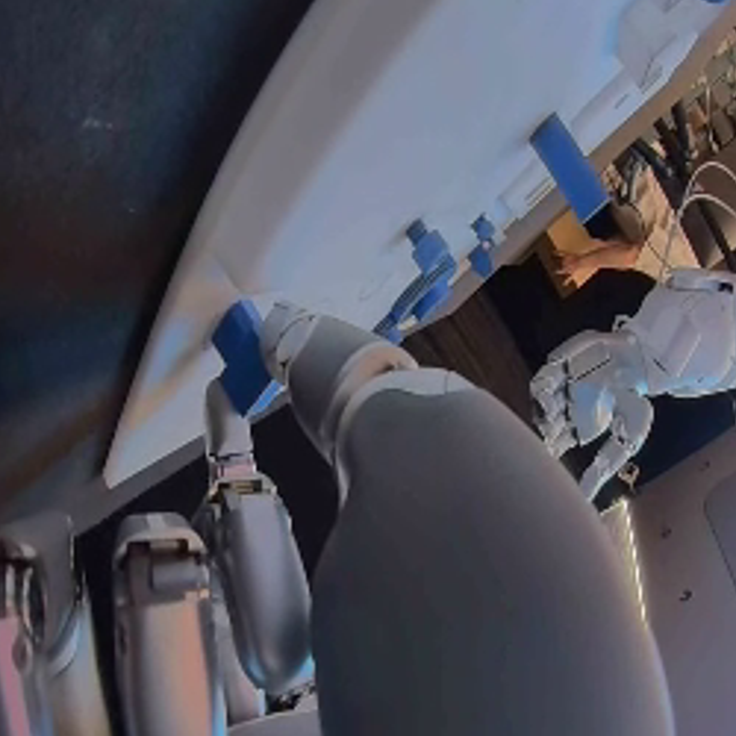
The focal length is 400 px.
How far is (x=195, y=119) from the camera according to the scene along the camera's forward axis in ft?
0.233

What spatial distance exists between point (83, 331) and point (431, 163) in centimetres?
10.3

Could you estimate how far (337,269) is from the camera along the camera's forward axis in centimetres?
13.5

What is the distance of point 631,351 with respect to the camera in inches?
14.89

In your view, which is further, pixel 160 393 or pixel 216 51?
pixel 160 393

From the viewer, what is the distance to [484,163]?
15.2cm

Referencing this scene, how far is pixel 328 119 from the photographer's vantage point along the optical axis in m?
0.073

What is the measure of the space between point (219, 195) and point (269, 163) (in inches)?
0.58

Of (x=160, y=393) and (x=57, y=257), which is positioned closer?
(x=57, y=257)

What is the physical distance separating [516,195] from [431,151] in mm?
186

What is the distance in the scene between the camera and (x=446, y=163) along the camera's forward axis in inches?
4.93

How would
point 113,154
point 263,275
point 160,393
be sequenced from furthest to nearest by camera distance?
point 160,393 > point 263,275 > point 113,154

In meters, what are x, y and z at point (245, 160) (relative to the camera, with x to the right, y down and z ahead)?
(-0.025, -0.037, 0.081)

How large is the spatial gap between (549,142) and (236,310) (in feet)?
0.438

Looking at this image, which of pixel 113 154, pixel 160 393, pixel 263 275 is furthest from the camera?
pixel 160 393

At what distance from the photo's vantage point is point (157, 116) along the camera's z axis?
63 millimetres

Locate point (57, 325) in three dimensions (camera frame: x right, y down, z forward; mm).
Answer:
(-72, -12, 77)

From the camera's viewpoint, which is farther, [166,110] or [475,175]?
[475,175]

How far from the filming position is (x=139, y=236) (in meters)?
0.082

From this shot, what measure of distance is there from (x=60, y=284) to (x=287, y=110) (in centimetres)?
5.6

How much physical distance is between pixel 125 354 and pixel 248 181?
62 mm

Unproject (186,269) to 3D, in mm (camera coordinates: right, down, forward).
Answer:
(-46, -22, 97)

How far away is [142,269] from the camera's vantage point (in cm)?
9.0
